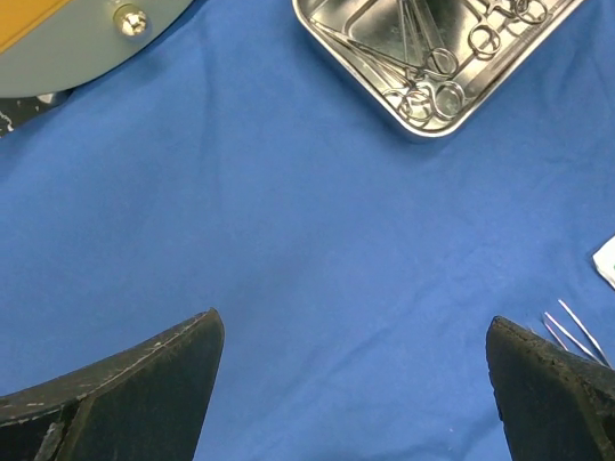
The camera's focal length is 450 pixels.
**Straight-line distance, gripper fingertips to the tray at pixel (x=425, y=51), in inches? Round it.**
approximately 12 inches

